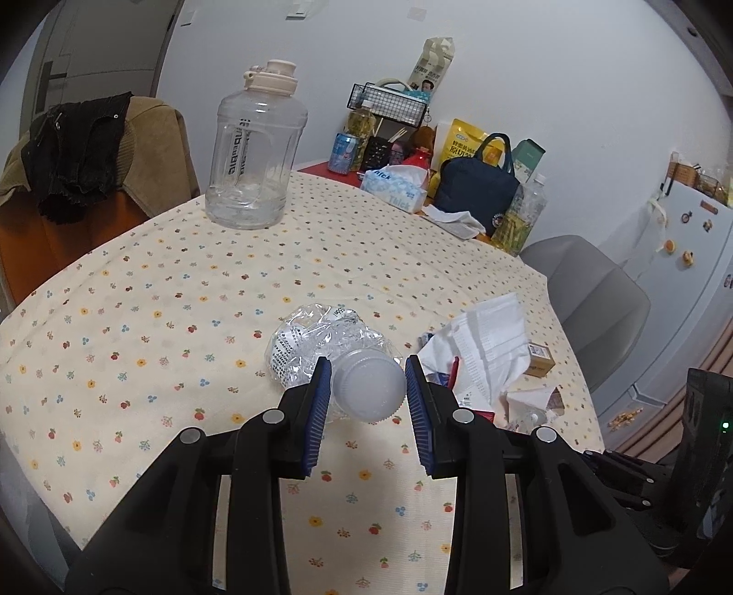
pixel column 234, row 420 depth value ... 16 cm
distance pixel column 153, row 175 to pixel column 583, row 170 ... 139 cm
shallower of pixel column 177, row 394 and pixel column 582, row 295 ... pixel column 177, row 394
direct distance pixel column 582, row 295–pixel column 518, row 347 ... 64 cm
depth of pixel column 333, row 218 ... 46 cm
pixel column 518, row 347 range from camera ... 25 cm
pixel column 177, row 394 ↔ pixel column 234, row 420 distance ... 5 cm
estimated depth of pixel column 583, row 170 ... 82 cm
